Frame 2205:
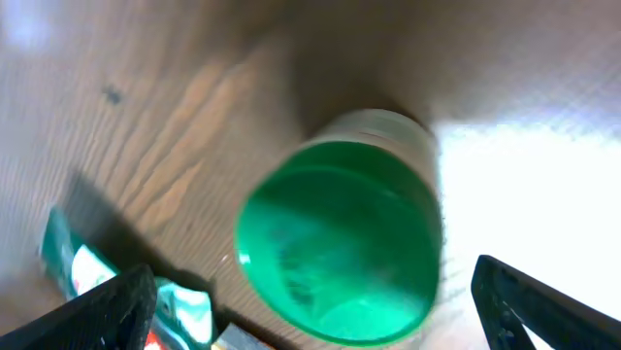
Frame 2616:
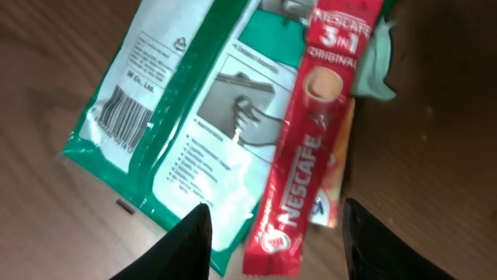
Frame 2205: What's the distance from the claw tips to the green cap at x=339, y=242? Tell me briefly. About 2.1 centimetres from the green cap at x=339, y=242.
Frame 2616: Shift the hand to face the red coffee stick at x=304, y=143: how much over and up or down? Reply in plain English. 1.7 centimetres to the right and 0.5 centimetres up in the gripper frame.
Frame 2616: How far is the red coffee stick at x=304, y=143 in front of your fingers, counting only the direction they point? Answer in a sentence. I'd say 5.1 centimetres.
